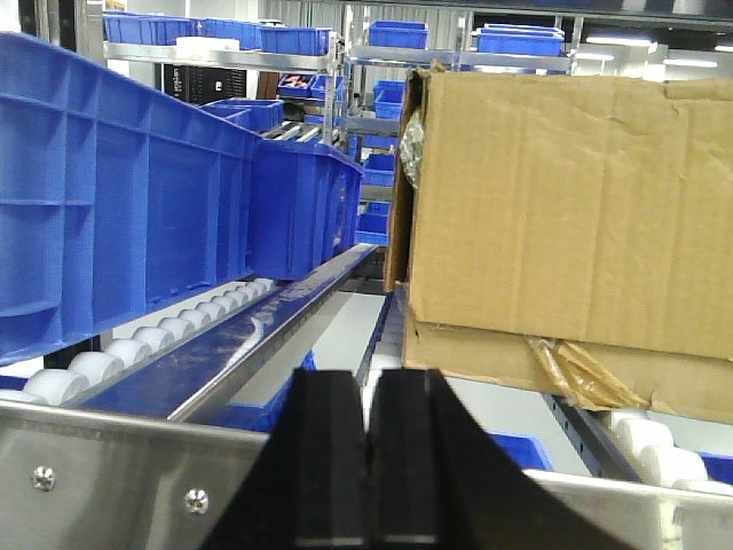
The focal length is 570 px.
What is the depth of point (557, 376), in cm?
35.0
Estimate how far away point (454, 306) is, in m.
0.36
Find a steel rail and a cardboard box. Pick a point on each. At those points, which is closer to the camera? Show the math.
Steel rail: at (126, 480), depth: about 20.5 cm
Cardboard box: at (573, 217), depth: about 34.3 cm
Compare the depths: 20.5 < 34.3
Answer: steel rail
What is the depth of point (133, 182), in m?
0.40
